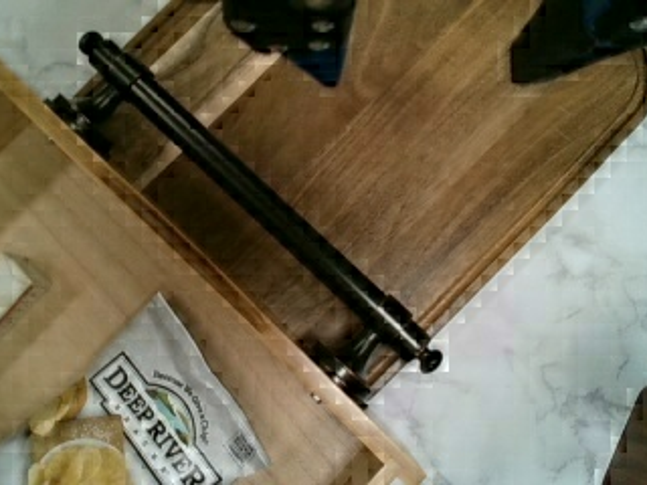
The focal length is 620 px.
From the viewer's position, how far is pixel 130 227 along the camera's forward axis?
436 millimetres

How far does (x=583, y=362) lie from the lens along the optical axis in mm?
451

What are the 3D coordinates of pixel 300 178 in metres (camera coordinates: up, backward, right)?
(0.047, -0.455, -0.017)

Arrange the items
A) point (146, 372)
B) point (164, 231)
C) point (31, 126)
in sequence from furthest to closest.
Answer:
point (31, 126)
point (146, 372)
point (164, 231)

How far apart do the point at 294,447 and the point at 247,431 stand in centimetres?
4.3

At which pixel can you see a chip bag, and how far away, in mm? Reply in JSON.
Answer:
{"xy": [160, 415], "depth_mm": 390}

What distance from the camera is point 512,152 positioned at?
0.454 metres

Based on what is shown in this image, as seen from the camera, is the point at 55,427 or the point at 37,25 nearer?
the point at 55,427

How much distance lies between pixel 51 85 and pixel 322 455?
1.129ft

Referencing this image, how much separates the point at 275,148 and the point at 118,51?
0.126 m

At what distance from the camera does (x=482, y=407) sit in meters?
0.449

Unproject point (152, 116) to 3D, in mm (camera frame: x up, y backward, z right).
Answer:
(79, -389, -107)

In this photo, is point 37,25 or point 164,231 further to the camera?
point 37,25

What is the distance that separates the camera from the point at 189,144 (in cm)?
38.4

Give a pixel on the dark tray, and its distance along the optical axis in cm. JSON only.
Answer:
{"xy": [474, 172], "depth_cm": 45.3}

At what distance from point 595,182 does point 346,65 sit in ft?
0.662

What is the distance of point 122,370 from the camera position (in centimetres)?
39.5

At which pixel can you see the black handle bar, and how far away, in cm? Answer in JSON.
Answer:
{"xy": [257, 203], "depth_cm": 38.0}

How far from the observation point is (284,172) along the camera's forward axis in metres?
0.455

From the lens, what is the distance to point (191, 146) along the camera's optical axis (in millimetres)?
384
